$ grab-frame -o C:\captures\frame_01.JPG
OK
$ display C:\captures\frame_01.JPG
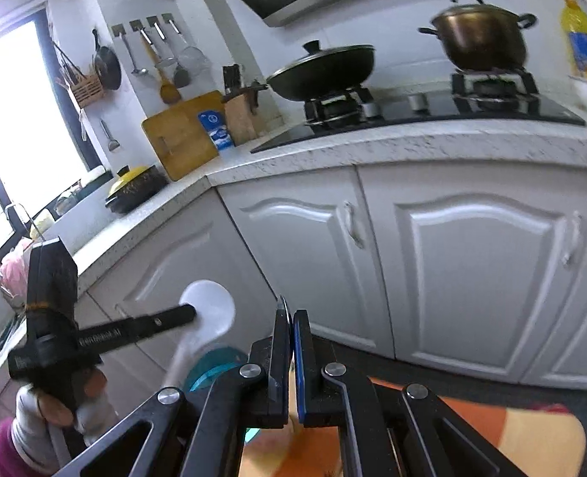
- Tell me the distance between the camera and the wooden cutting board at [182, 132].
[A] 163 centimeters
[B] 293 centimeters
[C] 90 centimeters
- [C] 90 centimeters
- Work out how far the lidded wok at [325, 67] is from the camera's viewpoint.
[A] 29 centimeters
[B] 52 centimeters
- [B] 52 centimeters
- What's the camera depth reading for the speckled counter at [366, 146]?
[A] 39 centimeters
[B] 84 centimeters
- [A] 39 centimeters
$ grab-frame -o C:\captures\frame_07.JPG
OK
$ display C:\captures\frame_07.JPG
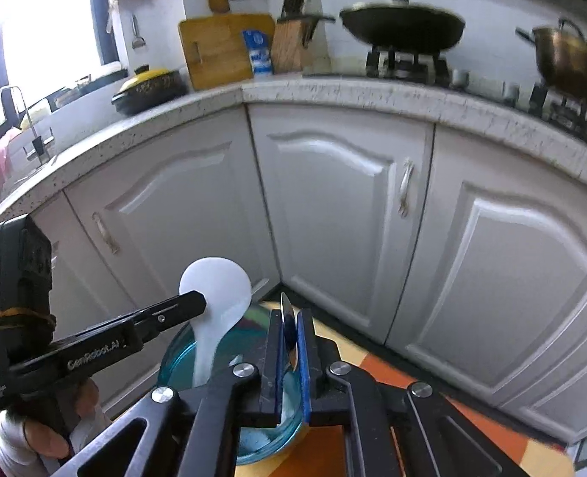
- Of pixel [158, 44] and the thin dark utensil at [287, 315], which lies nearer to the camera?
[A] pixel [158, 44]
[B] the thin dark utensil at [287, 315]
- [B] the thin dark utensil at [287, 315]
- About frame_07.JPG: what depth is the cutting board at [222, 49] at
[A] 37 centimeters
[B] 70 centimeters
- [B] 70 centimeters
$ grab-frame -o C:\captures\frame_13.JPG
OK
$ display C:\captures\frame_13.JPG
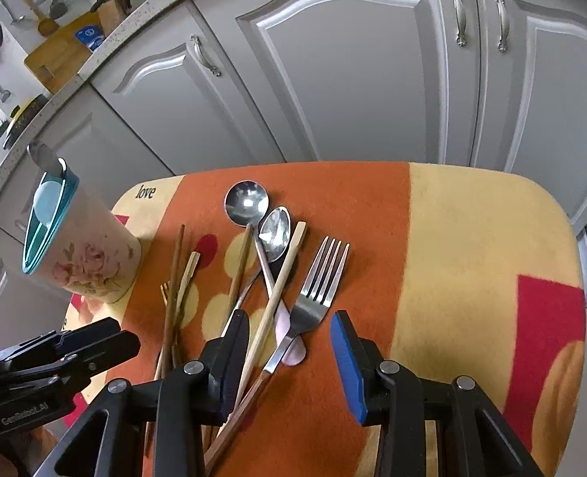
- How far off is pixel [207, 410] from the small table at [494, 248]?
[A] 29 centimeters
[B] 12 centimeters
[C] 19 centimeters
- [C] 19 centimeters
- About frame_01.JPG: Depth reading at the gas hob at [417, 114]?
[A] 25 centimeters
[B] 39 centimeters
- [B] 39 centimeters
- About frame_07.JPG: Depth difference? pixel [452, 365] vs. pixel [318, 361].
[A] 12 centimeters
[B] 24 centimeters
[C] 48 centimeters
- [C] 48 centimeters
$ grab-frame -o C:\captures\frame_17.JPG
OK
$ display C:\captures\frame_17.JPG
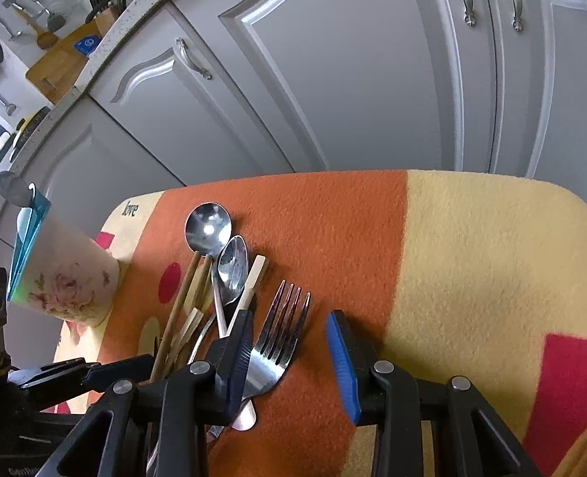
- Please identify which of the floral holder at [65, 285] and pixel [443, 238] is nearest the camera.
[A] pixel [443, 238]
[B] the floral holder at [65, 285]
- [A] pixel [443, 238]
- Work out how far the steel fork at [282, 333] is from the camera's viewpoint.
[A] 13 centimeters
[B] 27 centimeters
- [A] 13 centimeters
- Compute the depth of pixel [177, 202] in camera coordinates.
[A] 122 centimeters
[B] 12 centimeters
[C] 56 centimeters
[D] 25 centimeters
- [D] 25 centimeters
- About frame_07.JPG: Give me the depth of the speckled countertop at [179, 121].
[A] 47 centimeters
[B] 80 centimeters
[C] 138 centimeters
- [A] 47 centimeters
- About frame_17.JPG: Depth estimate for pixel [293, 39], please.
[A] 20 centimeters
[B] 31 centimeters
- [B] 31 centimeters
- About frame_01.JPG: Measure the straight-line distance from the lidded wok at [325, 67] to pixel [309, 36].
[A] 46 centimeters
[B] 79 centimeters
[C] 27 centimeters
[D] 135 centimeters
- [A] 46 centimeters
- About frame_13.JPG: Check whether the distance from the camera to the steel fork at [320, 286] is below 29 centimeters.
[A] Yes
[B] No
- [A] Yes
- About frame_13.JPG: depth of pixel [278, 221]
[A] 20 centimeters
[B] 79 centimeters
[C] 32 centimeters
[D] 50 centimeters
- [A] 20 centimeters
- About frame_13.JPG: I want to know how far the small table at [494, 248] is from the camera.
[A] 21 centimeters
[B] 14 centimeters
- [B] 14 centimeters
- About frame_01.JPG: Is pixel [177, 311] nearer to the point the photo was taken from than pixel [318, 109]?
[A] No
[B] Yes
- [B] Yes
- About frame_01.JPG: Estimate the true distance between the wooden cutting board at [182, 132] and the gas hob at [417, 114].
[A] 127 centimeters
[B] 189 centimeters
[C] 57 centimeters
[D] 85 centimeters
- [D] 85 centimeters
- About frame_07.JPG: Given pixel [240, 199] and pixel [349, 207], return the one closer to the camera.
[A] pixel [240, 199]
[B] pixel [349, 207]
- [B] pixel [349, 207]
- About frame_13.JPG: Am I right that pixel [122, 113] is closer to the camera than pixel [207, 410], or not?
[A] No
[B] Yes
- [A] No
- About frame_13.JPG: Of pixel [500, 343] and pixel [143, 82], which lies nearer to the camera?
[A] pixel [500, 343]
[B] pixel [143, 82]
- [A] pixel [500, 343]
